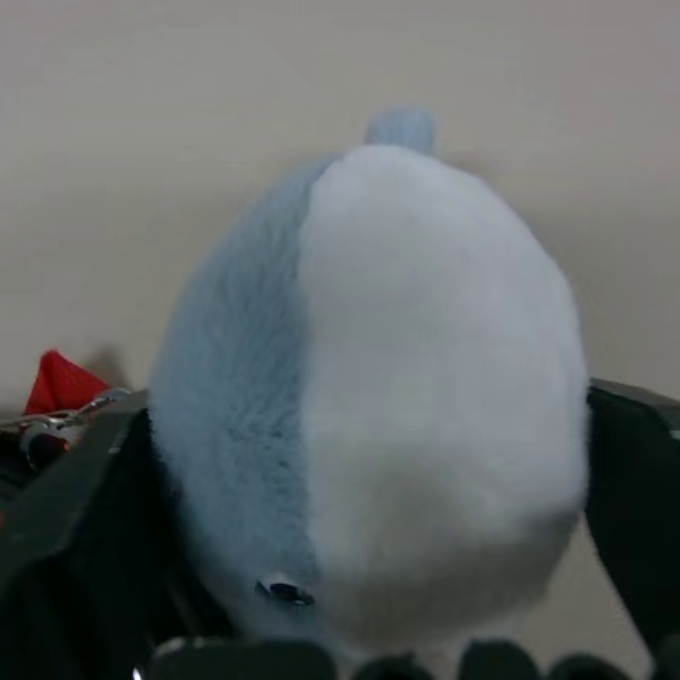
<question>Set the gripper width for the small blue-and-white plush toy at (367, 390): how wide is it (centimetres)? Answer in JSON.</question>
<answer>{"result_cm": 6.9}</answer>
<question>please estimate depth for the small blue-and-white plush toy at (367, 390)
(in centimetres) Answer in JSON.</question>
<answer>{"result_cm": 6.8}</answer>
